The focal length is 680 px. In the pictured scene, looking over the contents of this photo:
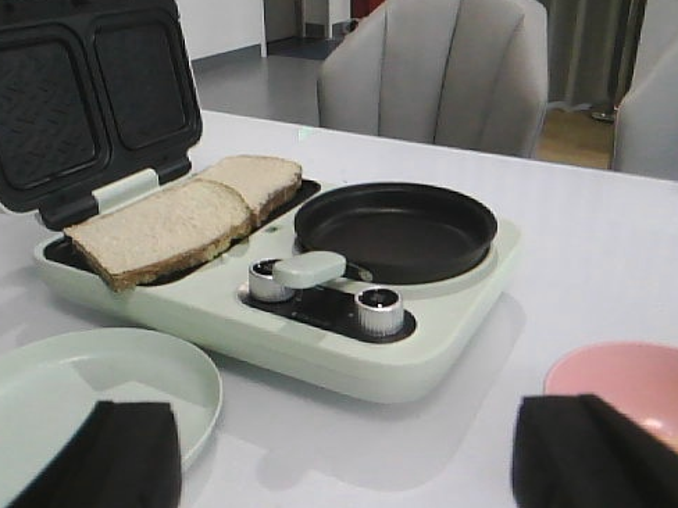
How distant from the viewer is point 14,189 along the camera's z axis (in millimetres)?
555

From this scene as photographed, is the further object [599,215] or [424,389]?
[599,215]

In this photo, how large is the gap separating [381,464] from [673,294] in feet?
1.099

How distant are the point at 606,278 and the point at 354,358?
31.9 centimetres

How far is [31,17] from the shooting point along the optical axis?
0.555 m

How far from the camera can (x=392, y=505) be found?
39.0cm

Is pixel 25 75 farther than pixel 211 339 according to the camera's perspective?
Yes

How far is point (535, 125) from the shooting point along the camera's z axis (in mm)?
1237

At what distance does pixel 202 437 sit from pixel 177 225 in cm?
20.4

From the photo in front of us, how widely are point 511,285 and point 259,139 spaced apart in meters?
0.526

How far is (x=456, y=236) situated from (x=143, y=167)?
31.3cm

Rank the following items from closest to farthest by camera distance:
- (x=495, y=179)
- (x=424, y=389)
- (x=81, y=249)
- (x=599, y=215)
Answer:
1. (x=424, y=389)
2. (x=81, y=249)
3. (x=599, y=215)
4. (x=495, y=179)

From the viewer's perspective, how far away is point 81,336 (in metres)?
0.508

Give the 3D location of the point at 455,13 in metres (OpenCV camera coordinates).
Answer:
(0.236, -0.491, 1.411)

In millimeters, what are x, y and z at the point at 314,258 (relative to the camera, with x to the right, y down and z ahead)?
(-16, 3, 452)

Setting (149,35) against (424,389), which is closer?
(424,389)

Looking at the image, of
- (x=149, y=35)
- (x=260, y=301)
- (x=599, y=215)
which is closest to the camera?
(x=260, y=301)

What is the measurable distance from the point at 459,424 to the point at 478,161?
53.6 centimetres

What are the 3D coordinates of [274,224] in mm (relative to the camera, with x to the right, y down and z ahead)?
(-56, -26, 597)

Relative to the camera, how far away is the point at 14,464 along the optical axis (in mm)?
415

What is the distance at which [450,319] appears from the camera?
0.453 metres

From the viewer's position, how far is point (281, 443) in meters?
0.435

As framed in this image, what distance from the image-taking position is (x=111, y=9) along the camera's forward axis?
24.51 inches
